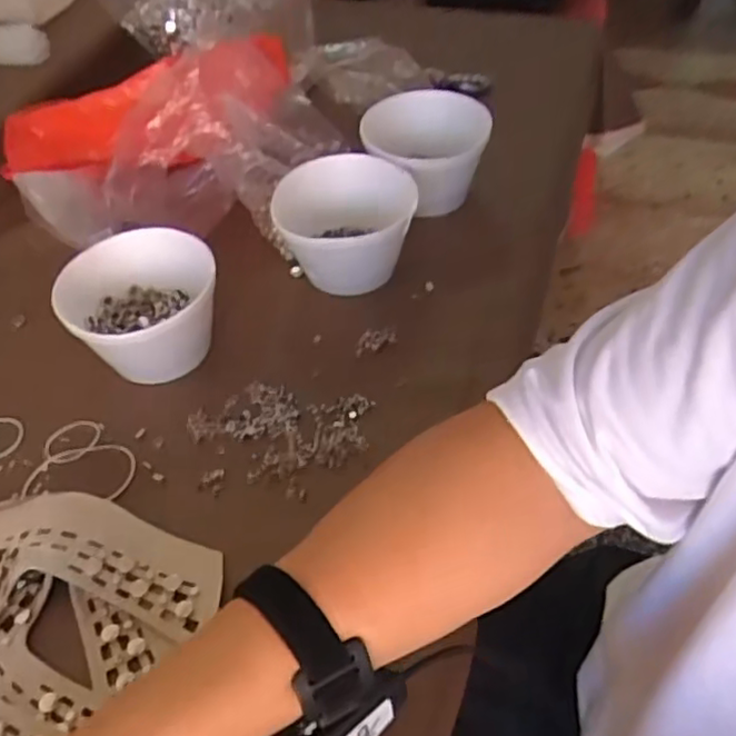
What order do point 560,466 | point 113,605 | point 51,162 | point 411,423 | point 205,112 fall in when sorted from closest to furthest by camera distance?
1. point 560,466
2. point 113,605
3. point 411,423
4. point 205,112
5. point 51,162

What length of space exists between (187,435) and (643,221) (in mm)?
1443

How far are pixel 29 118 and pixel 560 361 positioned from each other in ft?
2.156

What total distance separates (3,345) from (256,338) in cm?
24.1

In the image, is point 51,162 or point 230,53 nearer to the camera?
point 230,53

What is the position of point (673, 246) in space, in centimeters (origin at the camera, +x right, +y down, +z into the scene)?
(70.8, -28.2, 166.7)

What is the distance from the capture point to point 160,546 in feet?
1.639

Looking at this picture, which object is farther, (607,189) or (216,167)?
(607,189)

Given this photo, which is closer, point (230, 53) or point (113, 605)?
point (113, 605)

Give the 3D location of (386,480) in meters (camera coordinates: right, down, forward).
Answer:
(0.009, 0.057, 0.363)

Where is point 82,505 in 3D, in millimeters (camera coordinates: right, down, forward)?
(-199, 96, 503)

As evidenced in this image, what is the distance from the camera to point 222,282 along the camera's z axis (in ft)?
2.140

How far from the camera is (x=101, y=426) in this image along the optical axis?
0.583 m

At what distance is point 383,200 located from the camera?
687mm

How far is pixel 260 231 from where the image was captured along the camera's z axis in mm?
735

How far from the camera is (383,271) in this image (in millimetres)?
645

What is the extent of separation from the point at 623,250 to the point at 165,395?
1324 mm

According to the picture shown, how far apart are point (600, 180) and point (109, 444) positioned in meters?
1.555

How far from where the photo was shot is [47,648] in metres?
0.463

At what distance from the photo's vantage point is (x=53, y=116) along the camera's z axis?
0.741 metres

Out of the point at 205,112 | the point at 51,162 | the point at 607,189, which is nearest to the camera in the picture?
the point at 205,112

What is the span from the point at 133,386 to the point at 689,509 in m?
0.450

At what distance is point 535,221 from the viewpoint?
1.446 metres
